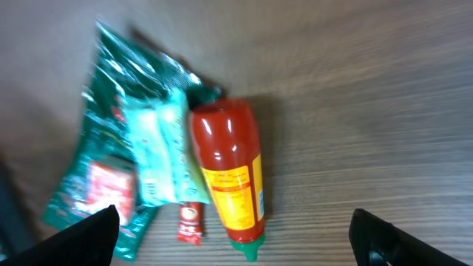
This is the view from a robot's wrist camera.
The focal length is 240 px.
Working rightmost-first in the camera view, which should be grasped before the other, the green lid at pixel (248, 247) or the pale green packet at pixel (170, 174)? Answer: the green lid
If a robot mixed up left and right and fetched what it thought was the right one of the green lid at pixel (248, 247) and the pale green packet at pixel (170, 174) in this image, which would it bring, the pale green packet at pixel (170, 174) or the green lid at pixel (248, 247)? Answer: the pale green packet
